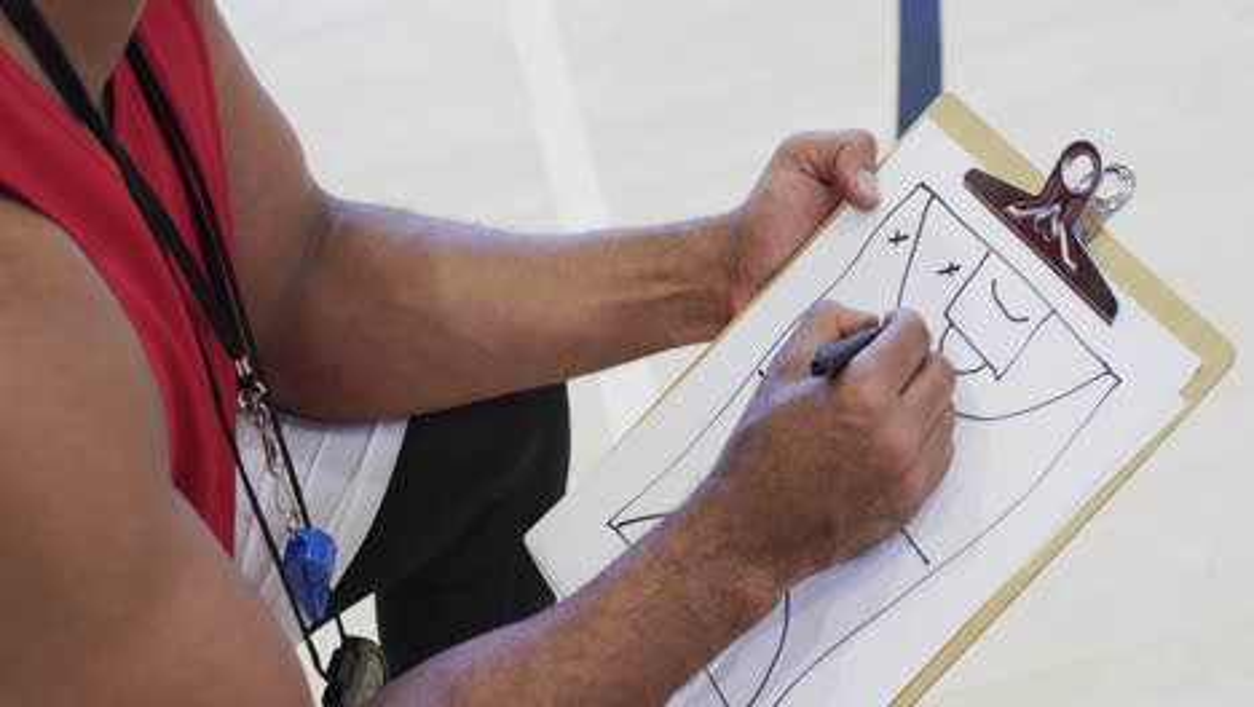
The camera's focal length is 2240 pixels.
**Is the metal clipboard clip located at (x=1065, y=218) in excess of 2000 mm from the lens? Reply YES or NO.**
NO

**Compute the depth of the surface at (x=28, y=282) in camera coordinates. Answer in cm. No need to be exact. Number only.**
99

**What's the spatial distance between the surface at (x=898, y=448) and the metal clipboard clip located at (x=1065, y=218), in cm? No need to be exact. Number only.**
16

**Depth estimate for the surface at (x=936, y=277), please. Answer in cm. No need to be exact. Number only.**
125

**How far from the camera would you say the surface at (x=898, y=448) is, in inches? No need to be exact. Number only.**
46

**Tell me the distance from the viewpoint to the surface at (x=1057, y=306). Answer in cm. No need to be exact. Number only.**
122

